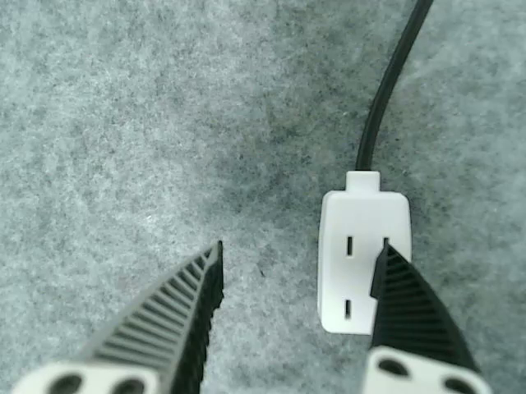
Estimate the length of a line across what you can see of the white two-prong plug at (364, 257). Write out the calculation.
Physical size ≈ 5.5 cm
Edge pixels: (364, 171), (364, 333)
Size in pixels = 333 - 171 = 162 px
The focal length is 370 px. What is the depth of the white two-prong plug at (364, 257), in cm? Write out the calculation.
Depth = focal length * physical size / size in pixels = 370 * 5.5 / 162 = 12.6 cm
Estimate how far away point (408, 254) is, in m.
0.122
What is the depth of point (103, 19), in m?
0.148
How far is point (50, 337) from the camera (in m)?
0.163
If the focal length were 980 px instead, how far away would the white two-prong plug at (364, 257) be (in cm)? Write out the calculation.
Depth = focal length * physical size / size in pixels = 980 * 5.5 / 162 = 33.3 cm
